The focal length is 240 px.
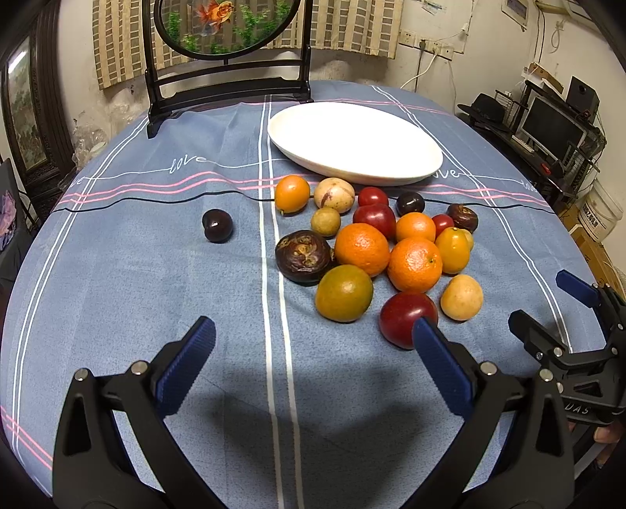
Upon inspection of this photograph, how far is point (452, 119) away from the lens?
47.3 centimetres

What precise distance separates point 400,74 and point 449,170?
102.1 centimetres

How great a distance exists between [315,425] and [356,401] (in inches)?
1.22

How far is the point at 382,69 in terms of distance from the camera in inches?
36.24

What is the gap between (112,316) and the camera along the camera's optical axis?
0.148 m

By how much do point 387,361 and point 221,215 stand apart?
0.183 m

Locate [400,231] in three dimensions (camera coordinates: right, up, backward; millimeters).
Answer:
(79, 15, -204)

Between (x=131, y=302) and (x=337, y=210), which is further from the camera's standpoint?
(x=337, y=210)

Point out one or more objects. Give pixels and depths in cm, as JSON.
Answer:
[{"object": "red plum", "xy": [405, 318], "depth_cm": 13.9}, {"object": "lone dark plum", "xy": [217, 224], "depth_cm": 20.2}, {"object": "black-framed round goldfish screen", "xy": [225, 51], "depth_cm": 34.7}, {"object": "pale yellow fruit", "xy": [461, 297], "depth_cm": 15.6}, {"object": "dark wrinkled fruit", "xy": [303, 256], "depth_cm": 18.0}, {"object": "green-orange citrus", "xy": [344, 293], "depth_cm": 15.1}]

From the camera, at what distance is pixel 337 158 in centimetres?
30.4

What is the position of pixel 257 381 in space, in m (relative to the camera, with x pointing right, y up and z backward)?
(-0.035, -0.086, -0.136)

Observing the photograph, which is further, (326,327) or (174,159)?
(174,159)

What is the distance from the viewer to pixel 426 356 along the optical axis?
8.9 centimetres

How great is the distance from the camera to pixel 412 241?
0.176 m

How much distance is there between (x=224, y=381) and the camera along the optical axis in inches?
5.25

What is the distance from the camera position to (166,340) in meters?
0.146

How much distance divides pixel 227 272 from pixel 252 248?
35mm

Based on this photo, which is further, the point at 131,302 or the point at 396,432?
the point at 131,302
